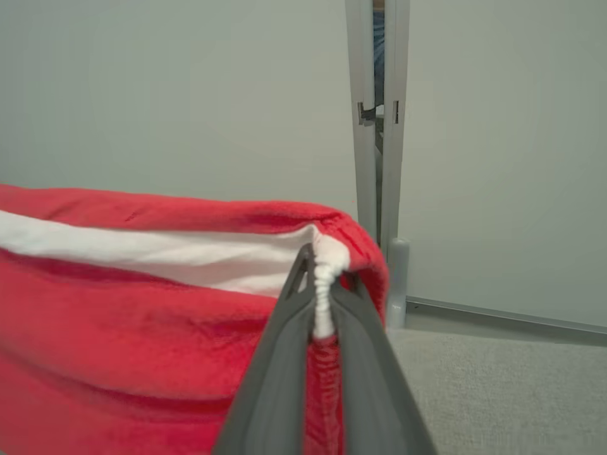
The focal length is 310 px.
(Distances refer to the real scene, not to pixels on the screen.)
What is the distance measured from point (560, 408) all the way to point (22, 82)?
923mm

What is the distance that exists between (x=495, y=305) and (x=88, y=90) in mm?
888

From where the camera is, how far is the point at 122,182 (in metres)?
0.660

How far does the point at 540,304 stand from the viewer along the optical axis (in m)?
0.599

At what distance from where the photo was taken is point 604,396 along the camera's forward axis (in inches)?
10.06

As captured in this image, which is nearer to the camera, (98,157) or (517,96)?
(517,96)

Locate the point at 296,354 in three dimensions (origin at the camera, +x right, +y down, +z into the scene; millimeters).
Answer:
(-1, 27, 66)

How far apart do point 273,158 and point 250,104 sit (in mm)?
97

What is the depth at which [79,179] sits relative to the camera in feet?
2.225

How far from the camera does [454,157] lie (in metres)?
0.489

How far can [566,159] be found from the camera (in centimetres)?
44.9

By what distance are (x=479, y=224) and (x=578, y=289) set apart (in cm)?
24.2

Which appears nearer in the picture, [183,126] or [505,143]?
[505,143]

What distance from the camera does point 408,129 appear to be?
48.4 centimetres

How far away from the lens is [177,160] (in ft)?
1.973

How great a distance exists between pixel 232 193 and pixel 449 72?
422mm

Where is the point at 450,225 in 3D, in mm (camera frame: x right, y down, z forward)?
(266, -4, 555)

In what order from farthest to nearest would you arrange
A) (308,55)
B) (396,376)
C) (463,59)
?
(308,55) > (463,59) > (396,376)

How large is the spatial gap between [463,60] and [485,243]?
1.037 ft

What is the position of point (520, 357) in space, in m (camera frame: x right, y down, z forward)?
(0.211, 0.128, 0.294)

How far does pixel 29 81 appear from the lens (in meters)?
0.571

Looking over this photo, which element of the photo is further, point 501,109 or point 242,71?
point 242,71

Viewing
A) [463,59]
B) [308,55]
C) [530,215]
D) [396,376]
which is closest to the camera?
[396,376]
